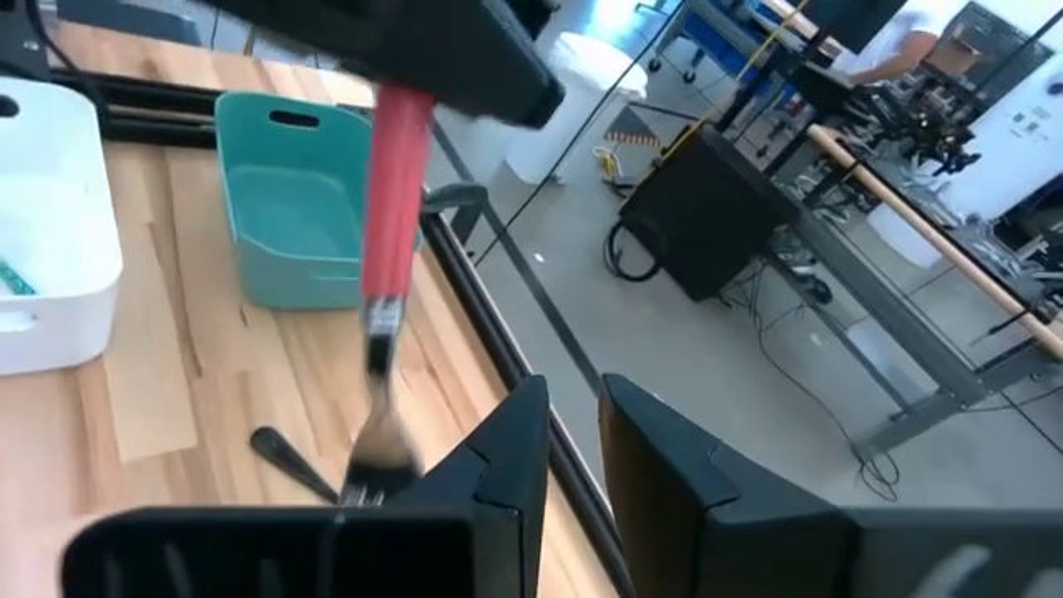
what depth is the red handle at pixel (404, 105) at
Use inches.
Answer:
Approx. 4.8 in.
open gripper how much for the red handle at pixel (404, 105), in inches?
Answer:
Approx. 0.5 in.
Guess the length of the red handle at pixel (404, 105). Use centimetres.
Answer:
Approx. 4.9 cm.
